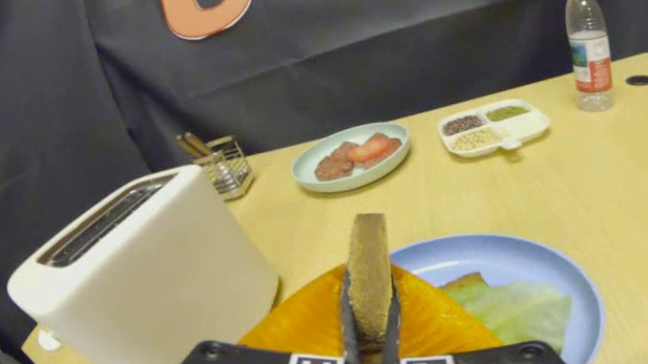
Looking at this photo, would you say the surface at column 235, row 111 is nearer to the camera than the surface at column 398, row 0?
No

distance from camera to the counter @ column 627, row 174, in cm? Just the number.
26

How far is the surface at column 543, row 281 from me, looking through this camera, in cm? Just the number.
20

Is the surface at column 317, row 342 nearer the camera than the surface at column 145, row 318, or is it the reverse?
surface at column 317, row 342

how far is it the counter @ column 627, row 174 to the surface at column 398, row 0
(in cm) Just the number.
64

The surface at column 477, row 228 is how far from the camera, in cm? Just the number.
31

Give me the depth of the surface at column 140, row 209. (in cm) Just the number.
20

